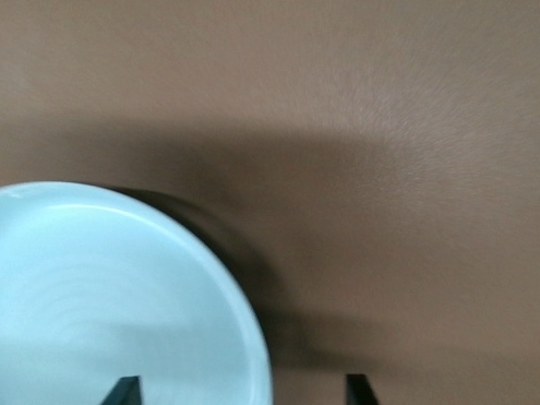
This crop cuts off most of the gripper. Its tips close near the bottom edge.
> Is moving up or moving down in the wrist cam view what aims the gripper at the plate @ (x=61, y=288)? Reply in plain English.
Head up to aim at the plate.
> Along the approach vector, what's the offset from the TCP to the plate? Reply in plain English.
Looks like 45 mm.
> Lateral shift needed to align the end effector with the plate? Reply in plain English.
That's 91 mm left.
